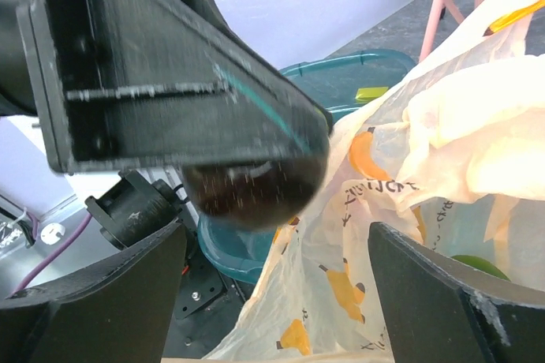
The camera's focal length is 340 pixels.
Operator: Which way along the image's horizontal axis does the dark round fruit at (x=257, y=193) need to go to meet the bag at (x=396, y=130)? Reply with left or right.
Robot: right
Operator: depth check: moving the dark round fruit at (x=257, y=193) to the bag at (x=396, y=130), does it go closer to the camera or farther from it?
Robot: farther
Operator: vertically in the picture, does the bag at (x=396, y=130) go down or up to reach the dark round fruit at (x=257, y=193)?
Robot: down
